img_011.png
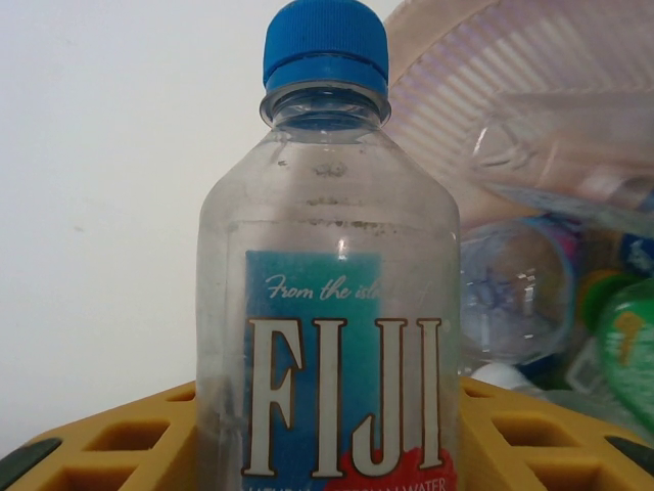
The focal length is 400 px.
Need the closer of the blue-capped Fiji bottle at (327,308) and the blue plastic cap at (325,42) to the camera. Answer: The blue-capped Fiji bottle
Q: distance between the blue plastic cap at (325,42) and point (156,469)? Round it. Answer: 3 inches
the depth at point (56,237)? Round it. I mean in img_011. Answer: 12 inches
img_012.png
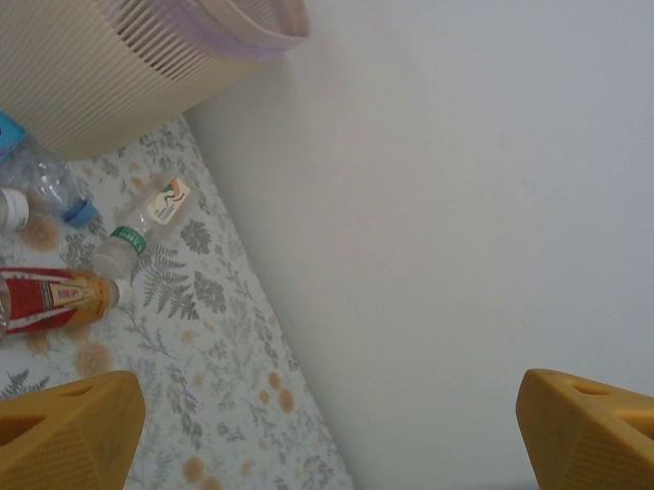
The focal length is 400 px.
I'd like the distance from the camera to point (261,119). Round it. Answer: 29 inches
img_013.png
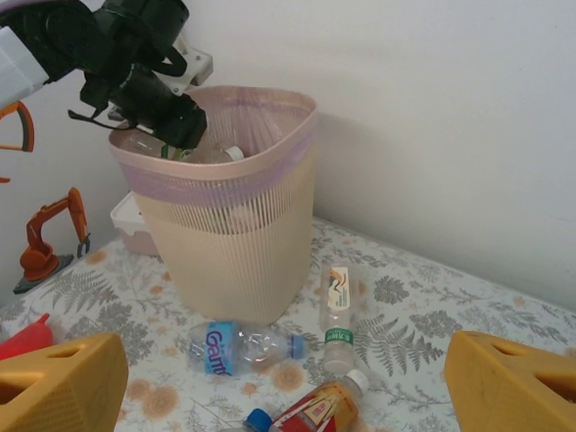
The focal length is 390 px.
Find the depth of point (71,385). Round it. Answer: 3 inches
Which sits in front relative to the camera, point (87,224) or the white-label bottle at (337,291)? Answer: The white-label bottle at (337,291)
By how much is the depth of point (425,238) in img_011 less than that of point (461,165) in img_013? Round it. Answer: 22 inches
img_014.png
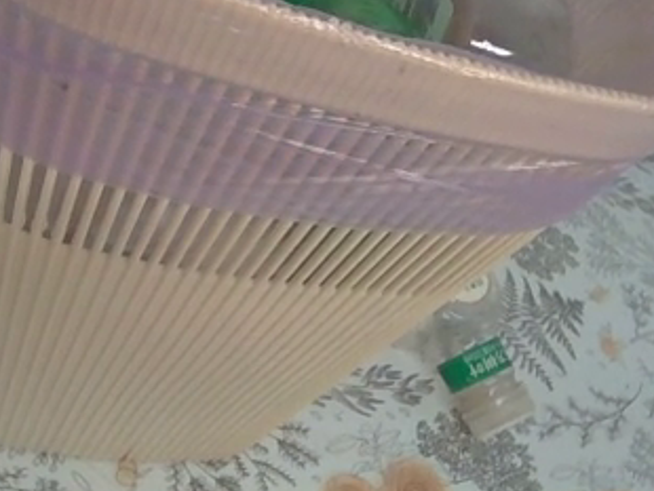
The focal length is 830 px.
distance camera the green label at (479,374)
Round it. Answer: 19 inches
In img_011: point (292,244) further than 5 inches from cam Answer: No
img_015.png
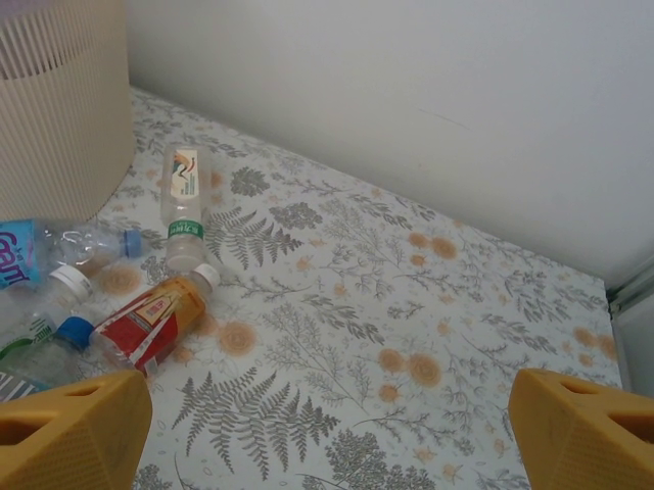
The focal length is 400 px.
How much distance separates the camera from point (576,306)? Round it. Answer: 23 inches
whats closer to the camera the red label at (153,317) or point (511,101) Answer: The red label at (153,317)
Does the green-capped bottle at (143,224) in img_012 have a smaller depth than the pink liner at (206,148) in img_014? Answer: No
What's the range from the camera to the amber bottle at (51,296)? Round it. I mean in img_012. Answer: 14 inches
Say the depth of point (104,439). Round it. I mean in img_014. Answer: 15 inches
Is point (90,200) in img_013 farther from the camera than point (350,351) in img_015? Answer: Yes
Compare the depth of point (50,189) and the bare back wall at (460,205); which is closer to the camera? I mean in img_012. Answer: Point (50,189)
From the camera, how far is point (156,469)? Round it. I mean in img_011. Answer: 2 inches
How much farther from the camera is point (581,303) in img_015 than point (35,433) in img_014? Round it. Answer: 9 inches
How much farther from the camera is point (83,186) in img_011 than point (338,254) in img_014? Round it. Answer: 3 inches
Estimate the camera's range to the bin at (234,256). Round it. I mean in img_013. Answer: 19 inches
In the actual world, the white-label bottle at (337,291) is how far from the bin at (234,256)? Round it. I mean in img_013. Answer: 7 inches
